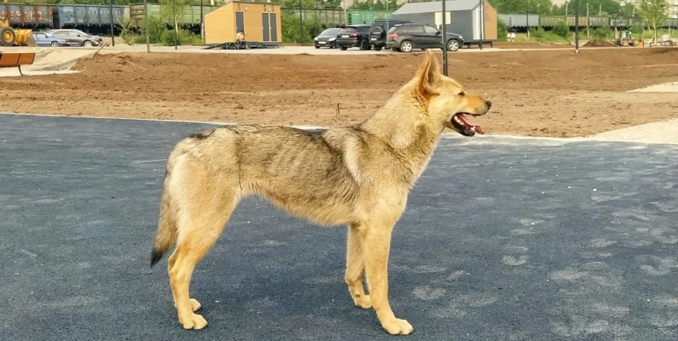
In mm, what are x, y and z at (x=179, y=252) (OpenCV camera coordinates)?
(-1051, 542, 4910)

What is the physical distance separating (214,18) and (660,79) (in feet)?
107

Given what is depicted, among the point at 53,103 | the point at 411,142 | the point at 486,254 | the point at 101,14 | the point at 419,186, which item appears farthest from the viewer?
the point at 101,14

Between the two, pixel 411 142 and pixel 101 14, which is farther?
pixel 101 14

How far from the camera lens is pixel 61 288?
575 cm

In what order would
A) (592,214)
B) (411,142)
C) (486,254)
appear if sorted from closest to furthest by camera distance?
(411,142)
(486,254)
(592,214)

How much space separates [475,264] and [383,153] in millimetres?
1665

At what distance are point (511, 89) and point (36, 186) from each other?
66.7ft

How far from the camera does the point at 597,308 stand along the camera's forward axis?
5246mm

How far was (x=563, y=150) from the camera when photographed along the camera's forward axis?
12117 millimetres

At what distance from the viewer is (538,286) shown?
5734 millimetres

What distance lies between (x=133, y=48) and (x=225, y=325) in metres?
53.0

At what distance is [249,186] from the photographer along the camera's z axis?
16.5ft

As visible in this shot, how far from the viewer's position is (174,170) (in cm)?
498

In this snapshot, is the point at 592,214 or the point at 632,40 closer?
the point at 592,214

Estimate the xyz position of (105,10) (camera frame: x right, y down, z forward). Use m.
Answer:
(-24.53, -16.82, 78.19)

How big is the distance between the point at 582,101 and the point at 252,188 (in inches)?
720

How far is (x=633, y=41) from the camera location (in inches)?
3083

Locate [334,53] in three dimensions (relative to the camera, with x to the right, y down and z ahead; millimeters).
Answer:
(-302, -7178, 45688)

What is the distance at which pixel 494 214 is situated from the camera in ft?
26.4

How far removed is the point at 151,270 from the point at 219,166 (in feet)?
5.66

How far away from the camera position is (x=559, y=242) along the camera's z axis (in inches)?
274
